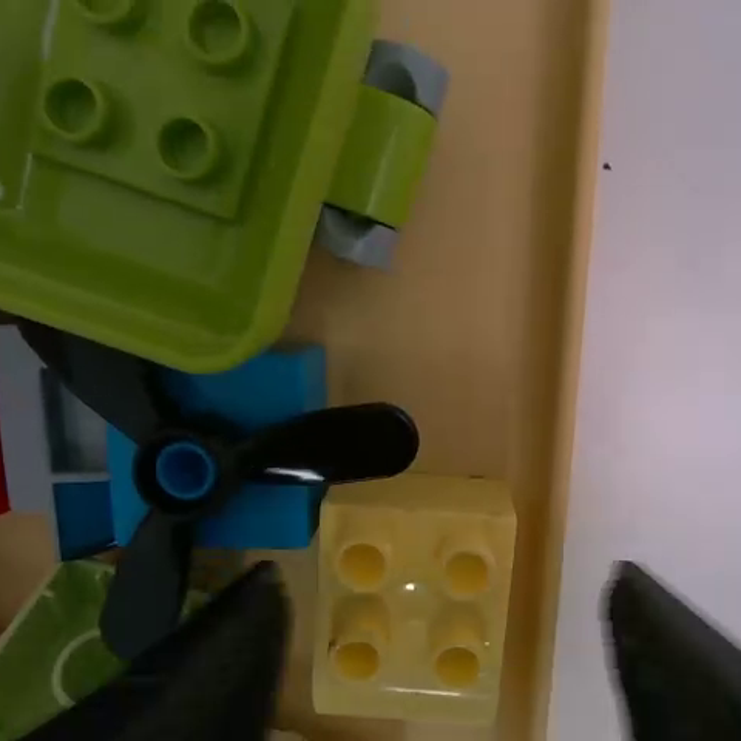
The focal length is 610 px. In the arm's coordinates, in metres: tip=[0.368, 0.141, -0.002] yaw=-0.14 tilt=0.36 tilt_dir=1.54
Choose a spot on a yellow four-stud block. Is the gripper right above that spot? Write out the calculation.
Yellow four-stud block: pixel (416, 601)
Spot straight below the gripper: (444, 589)
Offset right in the picture ~ -0.005 m
Offset up in the picture ~ -0.002 m
Picture right, in the arm's axes = (cos(yaw), sin(yaw)) = (cos(-0.14), sin(-0.14)) = (0.990, -0.140)
Picture up, in the arm's axes = (-sin(yaw), cos(yaw)) = (0.140, 0.990)
Move = offset right * picture right + offset up * picture up = -0.005 * (0.990, -0.140) + (-0.002) * (0.140, 0.990) = (-0.005, -0.001) m
Goal = tip + move = (0.368, 0.141) + (-0.005, -0.001) = (0.363, 0.140) m
Distance to move = sqrt((-0.005)**2 + (-0.001)**2) = 0.005 m
Lined up (within 0.02 m)? 0.005 < 0.02, so yes
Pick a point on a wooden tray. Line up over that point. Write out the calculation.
Wooden tray: pixel (582, 232)
Spot straight below the gripper: (444, 589)
Offset right in the picture ~ 0.024 m
Offset up in the picture ~ 0.059 m
Picture right, in the arm's axes = (cos(yaw), sin(yaw)) = (cos(-0.14), sin(-0.14)) = (0.990, -0.140)
Picture up, in the arm's axes = (-sin(yaw), cos(yaw)) = (0.140, 0.990)
Move = offset right * picture right + offset up * picture up = 0.024 * (0.990, -0.140) + 0.059 * (0.140, 0.990) = (0.032, 0.055) m
Goal = tip + move = (0.368, 0.141) + (0.032, 0.055) = (0.400, 0.196) m
Distance to move = sqrt(0.032**2 + 0.055**2) = 0.064 m
Lined up before the move (within 0.02 m)? 0.064 >= 0.02, so no
